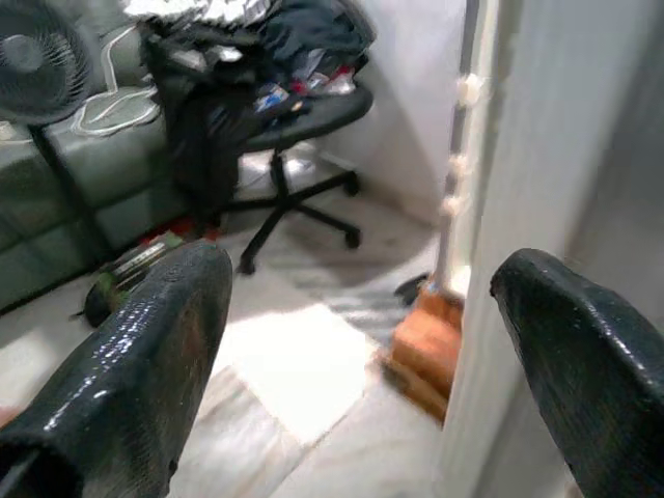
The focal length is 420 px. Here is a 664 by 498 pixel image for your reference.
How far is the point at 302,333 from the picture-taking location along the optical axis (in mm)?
1085

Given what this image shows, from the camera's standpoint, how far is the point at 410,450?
852 millimetres

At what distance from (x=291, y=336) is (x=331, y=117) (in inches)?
22.15

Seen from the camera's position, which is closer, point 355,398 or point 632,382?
point 632,382

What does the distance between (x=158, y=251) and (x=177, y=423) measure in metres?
1.155

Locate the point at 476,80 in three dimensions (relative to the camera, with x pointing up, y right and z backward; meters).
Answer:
(0.232, 0.205, -0.591)

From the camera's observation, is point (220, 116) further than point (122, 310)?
Yes

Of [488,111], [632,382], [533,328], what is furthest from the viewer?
[488,111]

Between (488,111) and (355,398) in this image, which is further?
(355,398)

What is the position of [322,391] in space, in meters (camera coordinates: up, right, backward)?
(-0.338, -0.023, -0.961)

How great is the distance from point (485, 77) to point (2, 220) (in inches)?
45.07

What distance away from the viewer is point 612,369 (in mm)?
63

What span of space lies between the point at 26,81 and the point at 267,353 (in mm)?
767

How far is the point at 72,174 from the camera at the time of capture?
102.0cm

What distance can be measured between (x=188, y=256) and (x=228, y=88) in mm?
944

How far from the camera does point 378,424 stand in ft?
2.935

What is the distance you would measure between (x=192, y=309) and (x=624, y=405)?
0.069m

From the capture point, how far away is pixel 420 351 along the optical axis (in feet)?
2.884

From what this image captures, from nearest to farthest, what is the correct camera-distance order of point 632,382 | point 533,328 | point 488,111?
point 632,382, point 533,328, point 488,111

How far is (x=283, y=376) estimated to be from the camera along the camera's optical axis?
99.9 cm

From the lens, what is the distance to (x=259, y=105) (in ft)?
3.156

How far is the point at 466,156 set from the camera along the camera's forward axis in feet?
2.176

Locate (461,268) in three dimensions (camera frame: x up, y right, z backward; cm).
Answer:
(-4.9, 26.5, -86.1)
